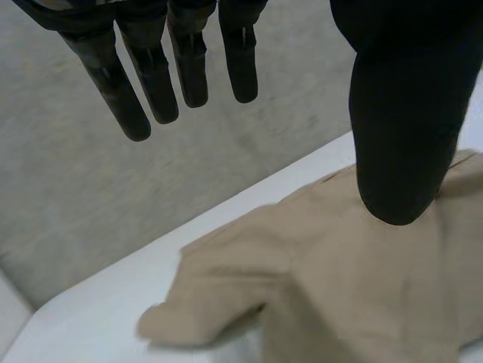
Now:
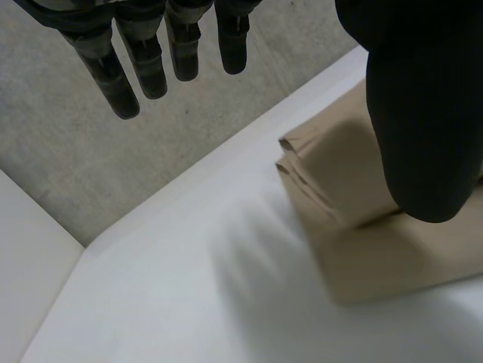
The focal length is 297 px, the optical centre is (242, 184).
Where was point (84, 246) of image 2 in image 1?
[35, 309]
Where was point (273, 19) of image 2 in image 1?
[243, 122]
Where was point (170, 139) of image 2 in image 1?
[138, 214]
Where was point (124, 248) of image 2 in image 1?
[74, 325]
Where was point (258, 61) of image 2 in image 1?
[227, 155]
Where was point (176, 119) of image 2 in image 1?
[146, 196]
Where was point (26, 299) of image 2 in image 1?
out of view
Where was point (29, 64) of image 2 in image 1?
[16, 137]
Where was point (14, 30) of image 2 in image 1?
[10, 108]
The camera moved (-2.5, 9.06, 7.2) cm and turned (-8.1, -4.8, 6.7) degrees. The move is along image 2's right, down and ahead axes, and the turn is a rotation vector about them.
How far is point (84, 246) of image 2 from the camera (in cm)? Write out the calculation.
Same point in image 1: (35, 309)
Lens distortion: small
Without the rotation = (35, 309) rotated by (8.1, 4.8, -6.7) degrees = (91, 277)
Shift in y = 277 − 246 = 31 px
Pixels from centre = 277 − 184 = 93 px
Depth = (focal length × move down − pixels from centre × move ahead) / shift = (297 × 9.06 − 93 × 7.2) / 31 = (2690.82 − 669.6) / 31 = 2021.22 / 31 = 65.2 cm
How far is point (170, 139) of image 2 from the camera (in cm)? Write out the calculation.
Same point in image 1: (138, 214)
Lens distortion: small
Without the rotation = (138, 214) rotated by (8.1, 4.8, -6.7) degrees = (167, 182)
Shift in y = 182 − 139 = 43 px
Pixels from centre = 182 − 184 = -2 px
Depth = (focal length × move down − pixels from centre × move ahead) / shift = (297 × 9.06 − (-2) × 7.2) / 43 = (2690.82 − (-14.4)) / 43 = 2705.22 / 43 = 62.9 cm
